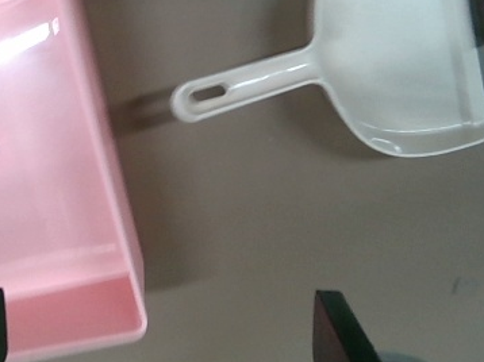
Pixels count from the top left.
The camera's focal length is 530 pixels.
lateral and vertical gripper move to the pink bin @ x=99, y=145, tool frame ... Left: 6.1 centimeters, up: 2.4 centimeters.
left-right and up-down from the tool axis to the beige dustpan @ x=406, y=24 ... Right: 20.8 centimeters, up: 12.5 centimeters.
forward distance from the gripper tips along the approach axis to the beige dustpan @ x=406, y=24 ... 33.2 centimeters.
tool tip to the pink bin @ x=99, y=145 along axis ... 24.2 centimeters.
